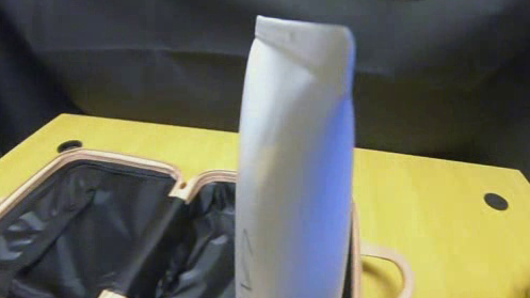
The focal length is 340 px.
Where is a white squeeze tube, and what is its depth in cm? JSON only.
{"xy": [294, 167], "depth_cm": 7.6}
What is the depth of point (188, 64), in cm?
57.9
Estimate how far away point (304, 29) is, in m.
0.07
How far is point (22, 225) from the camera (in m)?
0.31
